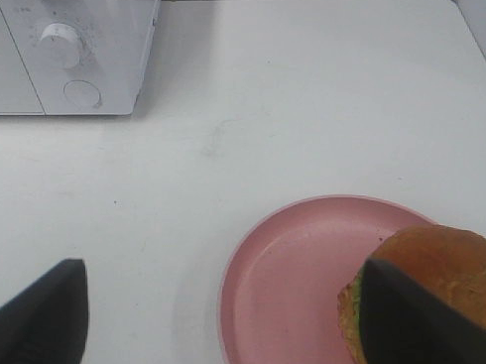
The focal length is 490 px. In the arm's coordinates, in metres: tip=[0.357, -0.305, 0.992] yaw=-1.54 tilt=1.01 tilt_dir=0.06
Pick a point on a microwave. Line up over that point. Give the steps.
Microwave: pixel (21, 29)
Where the gripper would land: below the picture
Error right in the picture ≈ -0.182 m
Error up in the picture ≈ 0.315 m
Picture right, in the arm's axes = (cos(yaw), sin(yaw)) = (cos(-1.54), sin(-1.54)) = (0.031, -1.000)
Picture up, in the arm's axes = (-sin(yaw), cos(yaw)) = (1.000, 0.031)
Move = error right × picture right + error up × picture up = -0.182 × (0.031, -1.000) + 0.315 × (1.000, 0.031) = (0.309, 0.192) m
New position = tip + move = (0.357, -0.305) + (0.309, 0.192) = (0.666, -0.113) m
Length of the move = √(0.309² + 0.192²) = 0.364 m
Already lined up (within 0.02 m)? 0.364 ≥ 0.02, so no
